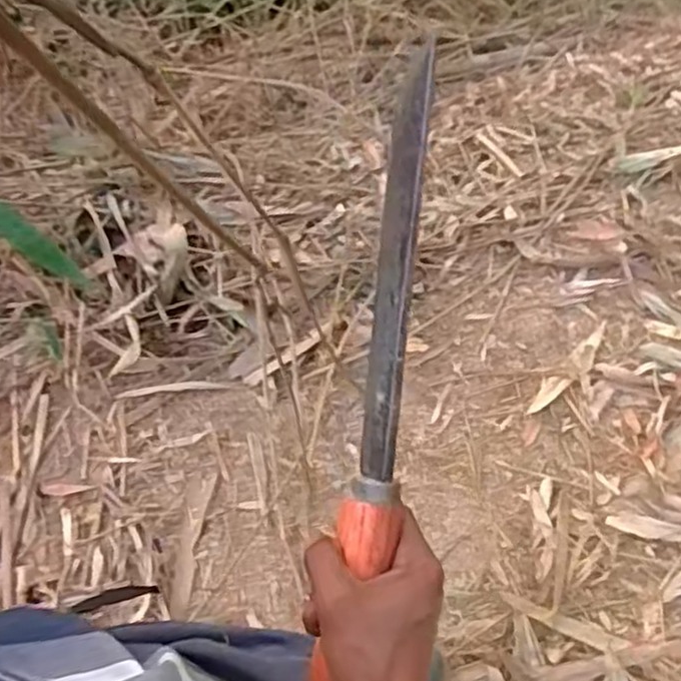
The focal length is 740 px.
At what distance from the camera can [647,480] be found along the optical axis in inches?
54.19

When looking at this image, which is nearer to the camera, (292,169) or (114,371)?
(114,371)

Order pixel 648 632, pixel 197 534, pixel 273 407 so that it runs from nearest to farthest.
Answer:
pixel 648 632
pixel 197 534
pixel 273 407

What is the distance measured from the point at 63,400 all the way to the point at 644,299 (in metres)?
1.295

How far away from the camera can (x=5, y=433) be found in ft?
5.011

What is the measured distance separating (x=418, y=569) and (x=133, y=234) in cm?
151.6

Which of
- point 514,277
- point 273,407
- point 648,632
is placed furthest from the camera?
point 514,277

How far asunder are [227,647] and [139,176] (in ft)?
4.981

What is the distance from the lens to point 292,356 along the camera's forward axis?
1.632 meters

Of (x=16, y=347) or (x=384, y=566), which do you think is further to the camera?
(x=16, y=347)

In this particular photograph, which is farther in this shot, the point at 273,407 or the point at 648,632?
the point at 273,407

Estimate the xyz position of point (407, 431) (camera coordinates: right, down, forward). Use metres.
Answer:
(0.141, 0.191, 1.523)

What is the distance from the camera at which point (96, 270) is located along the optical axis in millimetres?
1760

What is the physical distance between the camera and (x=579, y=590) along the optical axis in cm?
128.1

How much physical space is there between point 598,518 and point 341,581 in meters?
1.111

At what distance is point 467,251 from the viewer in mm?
1796

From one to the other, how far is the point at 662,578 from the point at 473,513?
1.170 ft

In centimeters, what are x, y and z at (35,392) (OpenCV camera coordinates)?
(-63.6, 11.2, 158.0)

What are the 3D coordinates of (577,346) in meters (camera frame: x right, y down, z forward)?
(0.524, 0.014, 1.603)

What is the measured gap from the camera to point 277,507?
1.445 metres

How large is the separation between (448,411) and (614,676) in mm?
595

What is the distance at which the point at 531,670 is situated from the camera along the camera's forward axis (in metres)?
1.206

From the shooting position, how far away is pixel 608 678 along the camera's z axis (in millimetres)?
1175
